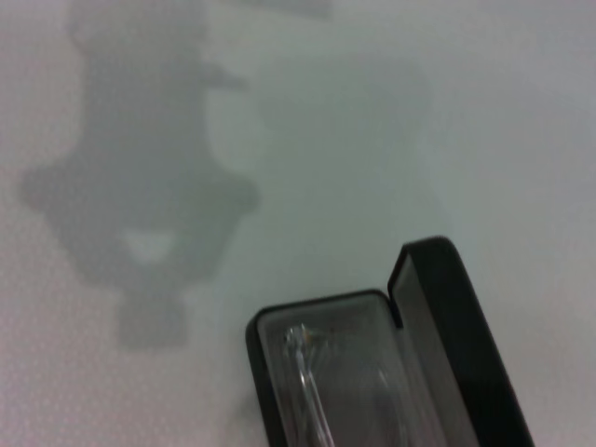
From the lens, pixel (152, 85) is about 25.6 cm away.
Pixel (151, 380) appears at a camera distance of 20.2 cm.
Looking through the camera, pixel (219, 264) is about 23.2 cm away.
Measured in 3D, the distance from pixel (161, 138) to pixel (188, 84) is 3.5 cm.
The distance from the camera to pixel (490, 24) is 40.0 cm.
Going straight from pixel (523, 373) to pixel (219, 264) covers 15.6 cm.
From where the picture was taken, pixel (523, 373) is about 27.3 cm away.
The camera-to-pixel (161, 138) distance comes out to 24.6 cm.
